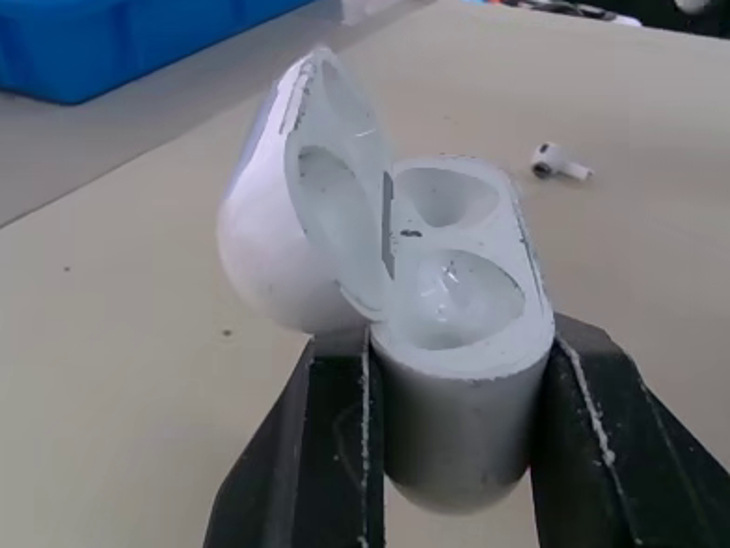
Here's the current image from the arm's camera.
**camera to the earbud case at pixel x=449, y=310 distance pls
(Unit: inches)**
3.3 in

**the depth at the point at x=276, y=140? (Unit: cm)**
7.4 cm

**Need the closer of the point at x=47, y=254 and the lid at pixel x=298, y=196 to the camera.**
the lid at pixel x=298, y=196

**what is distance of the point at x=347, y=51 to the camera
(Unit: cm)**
50.6 cm

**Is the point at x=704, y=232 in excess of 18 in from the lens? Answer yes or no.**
no

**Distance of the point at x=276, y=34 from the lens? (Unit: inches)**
21.1 in

